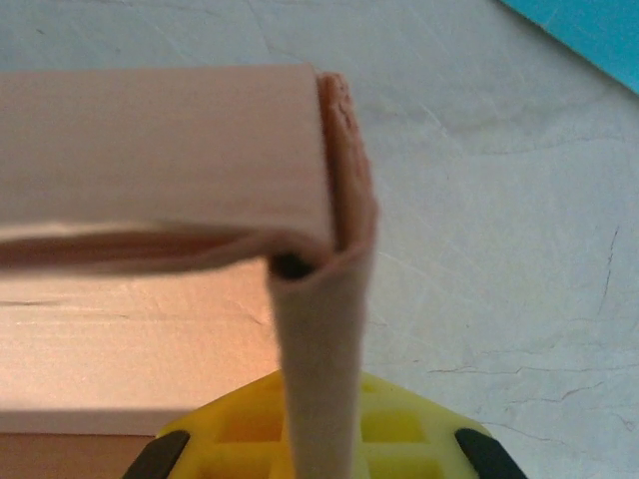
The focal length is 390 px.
Input: Figure out the depth difference between point (608,271) and the closer point (258,358)
(Unit: inches) Roughly is fine.
Output: 2
Input: Tell me how far into the scene point (208,309) sits, measured from the camera. (Unit: inches) Roughly is fine.
Output: 5
Input: Farther one, point (453,208) or point (157,376)?
Output: point (453,208)
Input: Find the depth of point (298,40). (Unit: inches) Roughly is fine.
Output: 5
Input: If I'm looking through this camera, how far away is point (459,263)? (Unit: inches) Roughly is fine.
Output: 7
